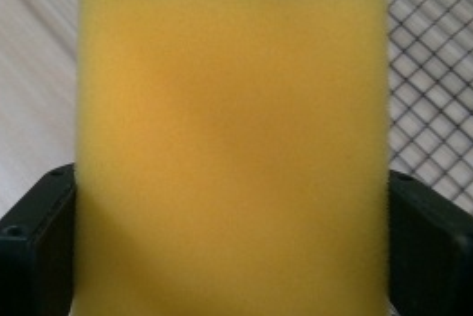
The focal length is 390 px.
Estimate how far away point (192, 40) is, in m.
0.079
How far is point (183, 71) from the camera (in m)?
0.079
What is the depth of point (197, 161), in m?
0.079
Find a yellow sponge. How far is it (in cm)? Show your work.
Pixel: (231, 262)
Opposite edges: (78, 176), (385, 176)
Size in the image = 385 - 78 = 307 px
True size ≈ 6.5 cm
Depth = focal length × true size / size in the image = 390 × 6.5 / 307 = 8.3 cm
